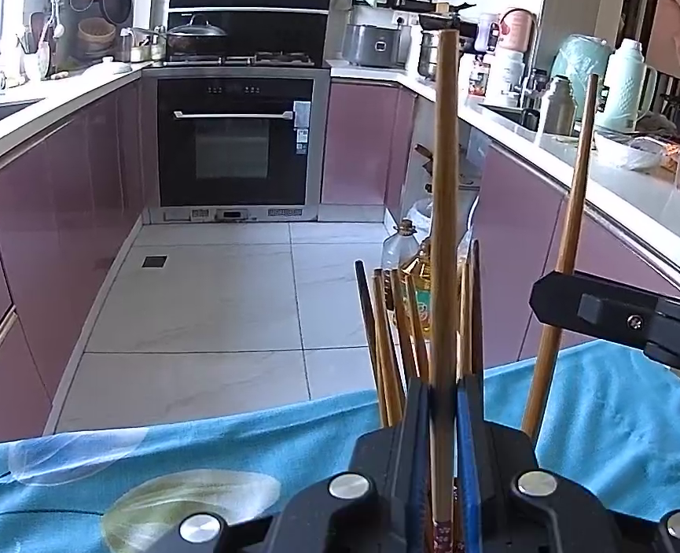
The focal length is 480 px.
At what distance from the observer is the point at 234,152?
213.3 centimetres

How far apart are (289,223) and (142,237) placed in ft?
2.365

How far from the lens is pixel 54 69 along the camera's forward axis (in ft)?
5.787

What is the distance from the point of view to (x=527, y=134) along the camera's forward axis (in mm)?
1040

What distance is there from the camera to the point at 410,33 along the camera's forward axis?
216.8 centimetres

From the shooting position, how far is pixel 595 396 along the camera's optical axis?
15.35 inches

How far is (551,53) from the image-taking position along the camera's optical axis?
4.734 feet

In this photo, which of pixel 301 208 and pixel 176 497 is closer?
pixel 176 497

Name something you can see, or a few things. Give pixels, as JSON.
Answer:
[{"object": "upright chopstick", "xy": [447, 193]}, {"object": "blue flowered cloth", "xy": [41, 508]}]

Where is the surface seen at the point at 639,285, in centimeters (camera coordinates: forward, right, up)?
(65.5, 46.5, -1.5)

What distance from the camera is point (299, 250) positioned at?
211.2 cm

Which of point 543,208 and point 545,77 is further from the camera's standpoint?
point 545,77

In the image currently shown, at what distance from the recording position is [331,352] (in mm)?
1541

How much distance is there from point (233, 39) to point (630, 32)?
2598mm

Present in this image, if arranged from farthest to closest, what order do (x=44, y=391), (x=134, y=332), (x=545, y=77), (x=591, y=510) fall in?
(x=134, y=332), (x=545, y=77), (x=44, y=391), (x=591, y=510)

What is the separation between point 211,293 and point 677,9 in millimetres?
3531

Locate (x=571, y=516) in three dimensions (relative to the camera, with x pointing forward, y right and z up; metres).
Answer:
(0.060, 0.033, -0.037)

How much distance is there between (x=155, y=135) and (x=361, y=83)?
955 millimetres
